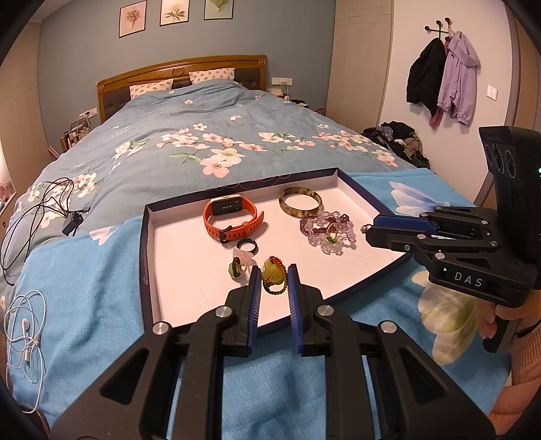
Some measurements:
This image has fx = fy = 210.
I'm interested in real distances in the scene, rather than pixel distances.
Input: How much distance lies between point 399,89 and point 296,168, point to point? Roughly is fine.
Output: 1.67m
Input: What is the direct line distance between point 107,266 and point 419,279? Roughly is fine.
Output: 0.37m
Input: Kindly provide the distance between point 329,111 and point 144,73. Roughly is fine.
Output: 2.20m
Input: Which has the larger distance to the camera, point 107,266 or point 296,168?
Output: point 296,168
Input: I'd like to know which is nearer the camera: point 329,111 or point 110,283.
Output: point 110,283
